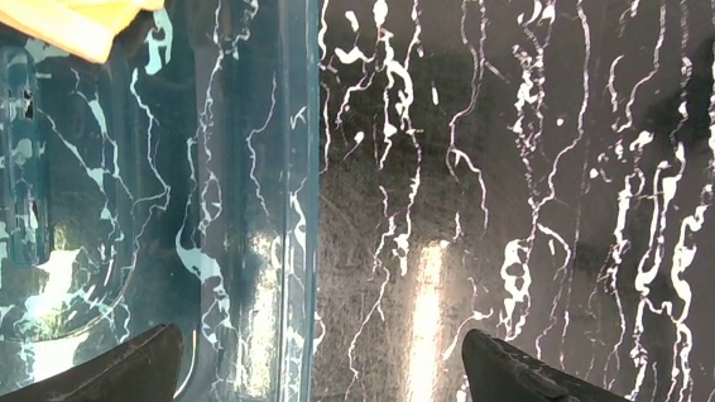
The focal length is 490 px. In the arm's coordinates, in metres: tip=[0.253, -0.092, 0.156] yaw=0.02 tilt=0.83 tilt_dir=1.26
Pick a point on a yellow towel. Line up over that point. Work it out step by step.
Yellow towel: pixel (72, 6)
Spot straight below the gripper: (240, 285)
Error right in the image ≈ -0.081 m
Error up in the image ≈ 0.134 m
Image right, in the arm's axes = (cos(yaw), sin(yaw)) = (cos(0.02), sin(0.02)) = (1.000, 0.020)
Image up, in the arm's axes = (-sin(yaw), cos(yaw)) = (-0.020, 1.000)
Move = error right × image right + error up × image up = -0.081 × (1.000, 0.020) + 0.134 × (-0.020, 1.000) = (-0.084, 0.132) m
Target = tip + move = (0.253, -0.092) + (-0.084, 0.132) = (0.169, 0.040) m
Length of the move = √((-0.084)² + 0.132²) = 0.156 m
Lined up to begin with (within 0.02 m)? 0.156 ≥ 0.02, so no
